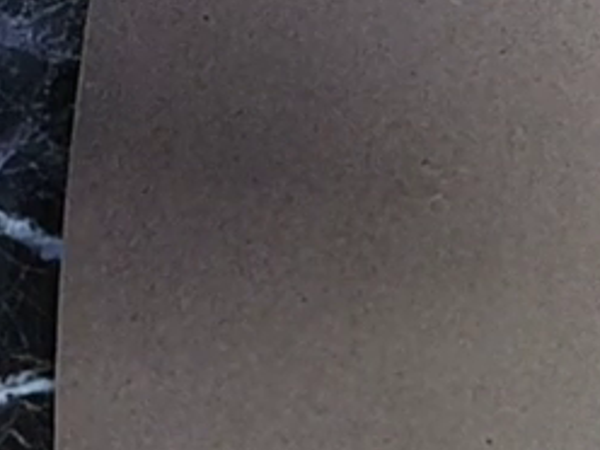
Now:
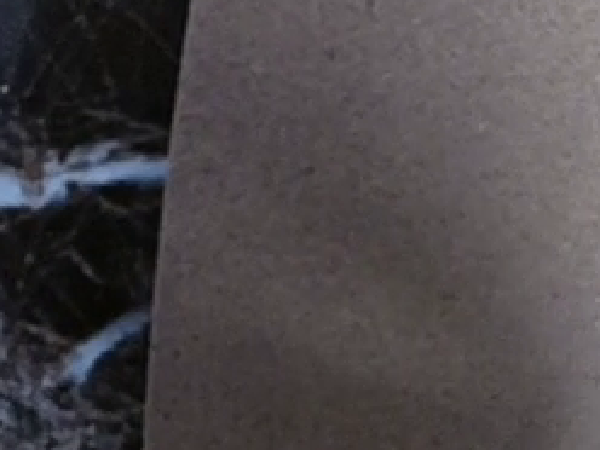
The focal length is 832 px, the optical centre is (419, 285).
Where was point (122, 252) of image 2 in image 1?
[39, 430]
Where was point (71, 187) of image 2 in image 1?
[9, 396]
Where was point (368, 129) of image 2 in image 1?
[164, 355]
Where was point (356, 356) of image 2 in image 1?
out of view
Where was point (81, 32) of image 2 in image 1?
[6, 314]
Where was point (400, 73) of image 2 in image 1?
[179, 322]
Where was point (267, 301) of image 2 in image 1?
out of view
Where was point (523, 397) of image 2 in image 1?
out of view
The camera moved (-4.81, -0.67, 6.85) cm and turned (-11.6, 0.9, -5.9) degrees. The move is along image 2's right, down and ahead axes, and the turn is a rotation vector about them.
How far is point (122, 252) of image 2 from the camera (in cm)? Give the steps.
In image 1: (39, 430)
Lens distortion: too large to triangulate
Estimated depth ≈ 8.6 cm
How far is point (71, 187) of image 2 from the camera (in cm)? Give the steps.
In image 1: (9, 396)
Lens distortion: too large to triangulate
Estimated depth ≈ 8.3 cm
